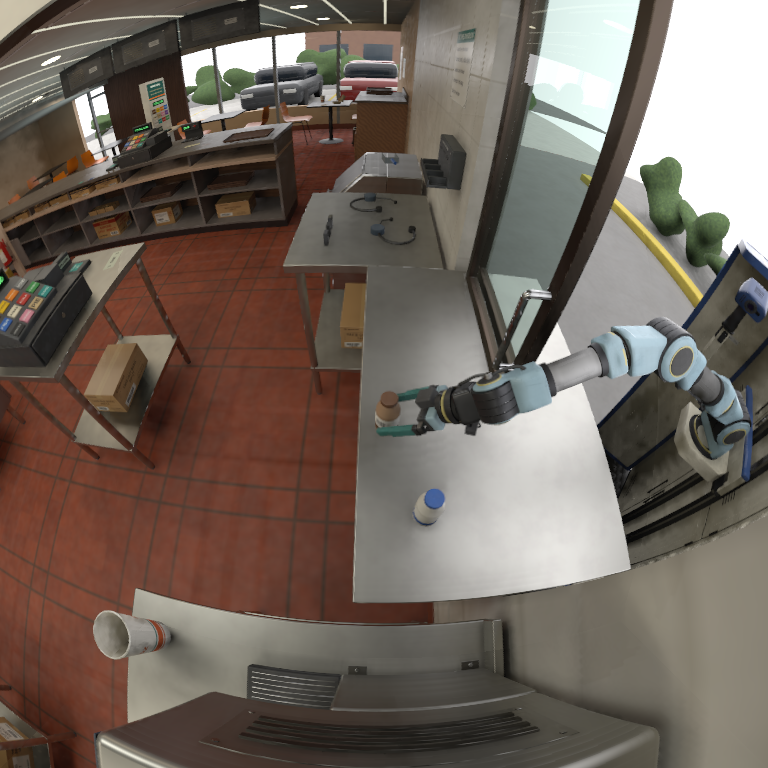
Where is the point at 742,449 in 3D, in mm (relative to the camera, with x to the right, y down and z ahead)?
(974, 178, 577)

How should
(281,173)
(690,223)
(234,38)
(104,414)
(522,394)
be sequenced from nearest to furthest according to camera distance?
(522,394)
(104,414)
(281,173)
(690,223)
(234,38)

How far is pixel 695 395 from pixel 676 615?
22.67 inches

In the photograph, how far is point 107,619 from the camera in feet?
1.289

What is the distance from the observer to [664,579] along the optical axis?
21.3 centimetres

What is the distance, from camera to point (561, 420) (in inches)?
31.76

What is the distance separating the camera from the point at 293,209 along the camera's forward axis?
3238 millimetres

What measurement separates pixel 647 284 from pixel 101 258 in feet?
15.397

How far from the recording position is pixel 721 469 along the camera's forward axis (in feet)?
1.996

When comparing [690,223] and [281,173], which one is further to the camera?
[690,223]

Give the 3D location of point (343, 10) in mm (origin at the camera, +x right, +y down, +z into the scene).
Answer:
(-513, -4735, 2575)

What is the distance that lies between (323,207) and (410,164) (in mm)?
734

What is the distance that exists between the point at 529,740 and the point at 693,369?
2.119 ft

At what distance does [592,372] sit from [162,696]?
1.053 meters

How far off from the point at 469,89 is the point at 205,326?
218.3cm

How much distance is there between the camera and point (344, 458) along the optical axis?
1739 mm

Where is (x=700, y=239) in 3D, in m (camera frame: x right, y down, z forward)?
(4.183, -1.910, 2.981)

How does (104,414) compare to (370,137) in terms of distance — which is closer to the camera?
(104,414)

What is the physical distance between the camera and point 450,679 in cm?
44.5

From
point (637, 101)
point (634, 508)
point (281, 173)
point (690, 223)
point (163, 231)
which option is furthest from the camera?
point (690, 223)

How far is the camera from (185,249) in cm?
288.4

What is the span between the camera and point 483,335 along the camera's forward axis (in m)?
0.918

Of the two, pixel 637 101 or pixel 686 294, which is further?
pixel 686 294
